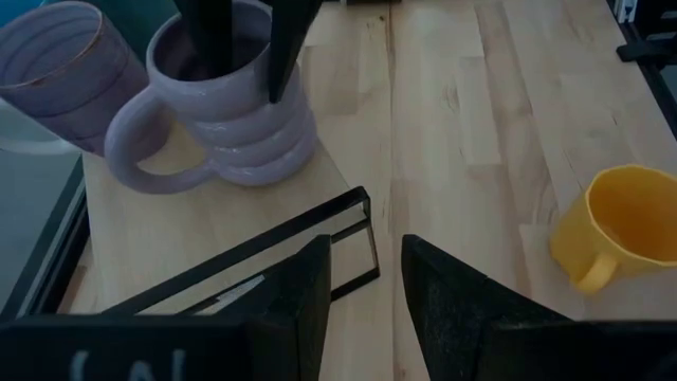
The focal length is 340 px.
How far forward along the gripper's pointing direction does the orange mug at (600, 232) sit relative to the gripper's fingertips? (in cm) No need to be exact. That'd be 14cm.
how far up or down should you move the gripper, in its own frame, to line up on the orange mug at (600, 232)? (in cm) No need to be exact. The gripper should go 6cm down.
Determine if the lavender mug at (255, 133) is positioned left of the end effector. yes
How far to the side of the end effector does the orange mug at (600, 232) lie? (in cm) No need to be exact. I'd say 19cm to the right.
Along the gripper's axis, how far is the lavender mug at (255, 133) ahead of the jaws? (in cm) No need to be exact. 11cm or so.
